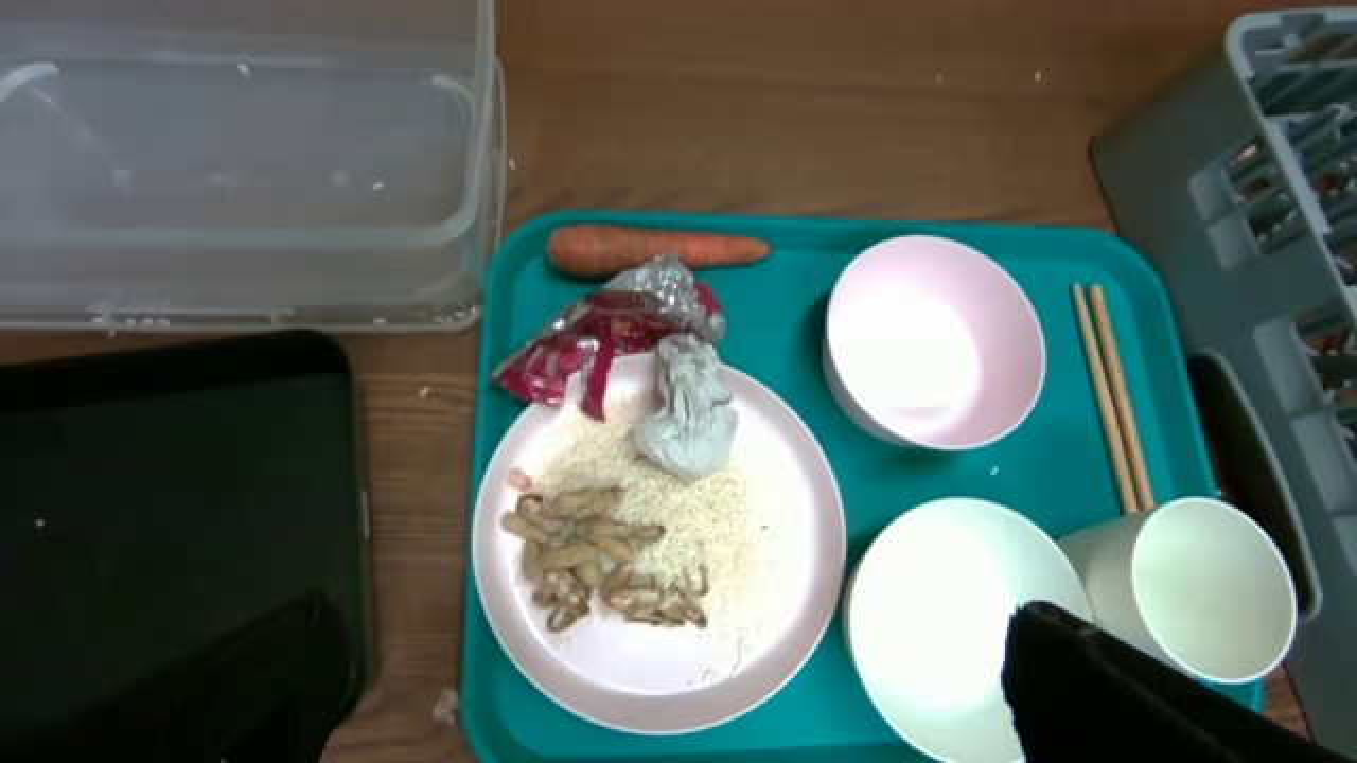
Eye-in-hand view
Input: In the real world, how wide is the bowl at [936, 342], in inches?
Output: Around 4.5 in, I'd say.
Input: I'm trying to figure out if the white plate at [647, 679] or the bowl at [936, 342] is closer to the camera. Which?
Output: The white plate is in front.
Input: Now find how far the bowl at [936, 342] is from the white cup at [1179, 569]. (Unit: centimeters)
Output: The distance is about 16.4 cm.
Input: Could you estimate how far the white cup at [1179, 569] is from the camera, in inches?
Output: Somewhere near 13.1 in.
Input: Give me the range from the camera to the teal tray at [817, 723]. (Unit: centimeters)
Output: The depth is 34.3 cm.
